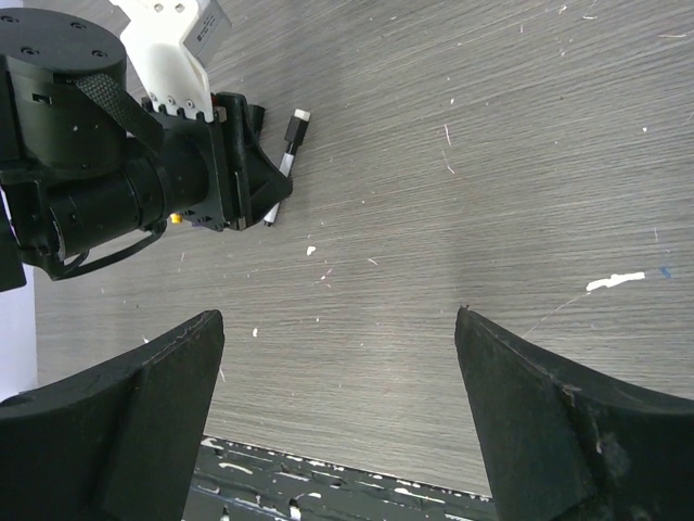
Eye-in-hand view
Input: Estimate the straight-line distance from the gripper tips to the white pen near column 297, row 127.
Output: 27.5 cm
